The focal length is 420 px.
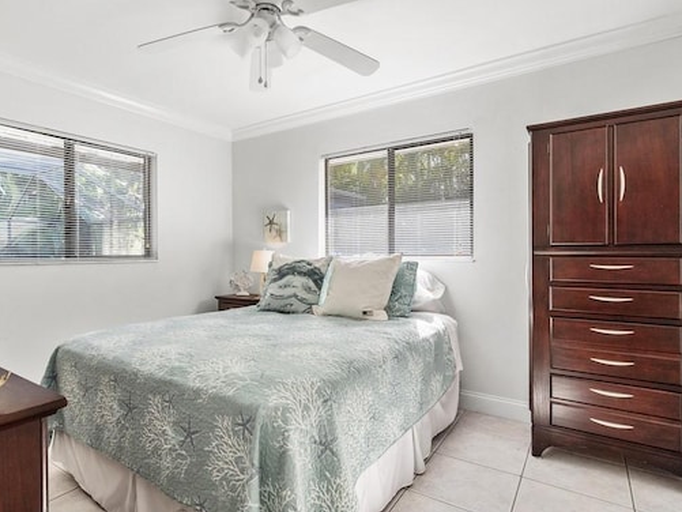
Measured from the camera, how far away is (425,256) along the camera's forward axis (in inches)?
133

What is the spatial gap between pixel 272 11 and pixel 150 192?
222 centimetres

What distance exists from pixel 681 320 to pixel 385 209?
205 cm

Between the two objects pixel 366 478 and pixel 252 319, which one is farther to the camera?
pixel 252 319

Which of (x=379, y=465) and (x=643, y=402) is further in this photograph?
(x=643, y=402)

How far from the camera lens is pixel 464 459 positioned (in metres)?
2.37

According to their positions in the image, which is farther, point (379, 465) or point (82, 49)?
point (82, 49)

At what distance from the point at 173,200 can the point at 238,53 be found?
5.83ft

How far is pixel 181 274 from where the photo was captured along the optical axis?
3841 millimetres

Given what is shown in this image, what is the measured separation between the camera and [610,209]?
7.28 feet

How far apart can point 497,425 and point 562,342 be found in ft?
2.85

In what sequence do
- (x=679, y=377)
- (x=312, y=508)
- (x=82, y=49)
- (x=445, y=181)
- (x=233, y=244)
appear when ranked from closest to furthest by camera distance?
(x=312, y=508)
(x=679, y=377)
(x=82, y=49)
(x=445, y=181)
(x=233, y=244)

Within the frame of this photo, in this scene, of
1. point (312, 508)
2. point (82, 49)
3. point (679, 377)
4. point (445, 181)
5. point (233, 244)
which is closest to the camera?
point (312, 508)

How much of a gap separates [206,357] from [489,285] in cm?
213

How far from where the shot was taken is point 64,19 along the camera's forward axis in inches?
86.7

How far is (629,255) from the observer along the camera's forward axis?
217cm

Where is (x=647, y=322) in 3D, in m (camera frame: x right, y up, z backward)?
(1.46, -0.32, -2.15)

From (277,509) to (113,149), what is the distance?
3.23 m

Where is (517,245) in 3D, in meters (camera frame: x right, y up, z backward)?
(1.19, 0.07, -2.96)

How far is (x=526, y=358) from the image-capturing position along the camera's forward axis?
2.94 metres

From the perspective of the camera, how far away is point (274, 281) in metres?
3.02

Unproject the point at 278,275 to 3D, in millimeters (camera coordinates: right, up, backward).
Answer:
(-470, -146, -3035)

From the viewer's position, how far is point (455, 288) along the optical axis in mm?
3180
